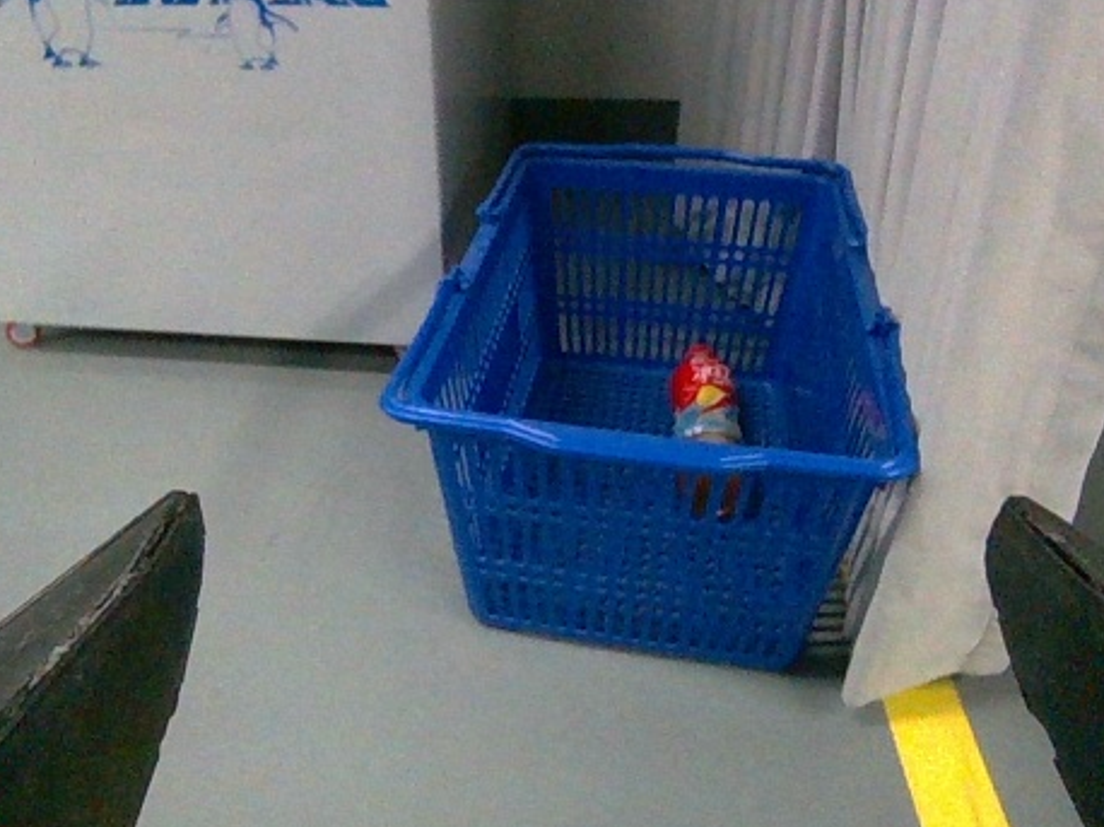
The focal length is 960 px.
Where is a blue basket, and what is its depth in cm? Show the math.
Pixel: (608, 531)
Edge pixels: (393, 375), (911, 427)
Span in pixels = √((911 - 393)² + (427 - 375)²) = 521 px
Real span ≈ 31.9 cm
Depth = focal length · real span / span in pixels = 960 · 31.9 / 521 = 58.8 cm
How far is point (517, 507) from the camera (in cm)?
64.6
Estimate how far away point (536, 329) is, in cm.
92.0
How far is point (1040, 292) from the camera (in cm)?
47.1
